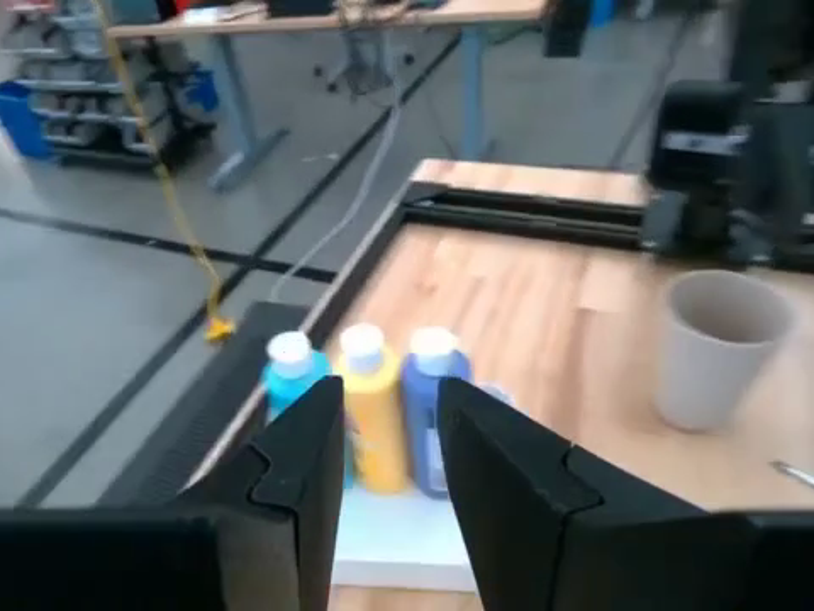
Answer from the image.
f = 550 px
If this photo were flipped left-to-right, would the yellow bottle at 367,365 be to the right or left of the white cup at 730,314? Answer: right
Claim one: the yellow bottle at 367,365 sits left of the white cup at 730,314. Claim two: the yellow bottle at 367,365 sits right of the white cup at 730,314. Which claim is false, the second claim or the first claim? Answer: the second claim
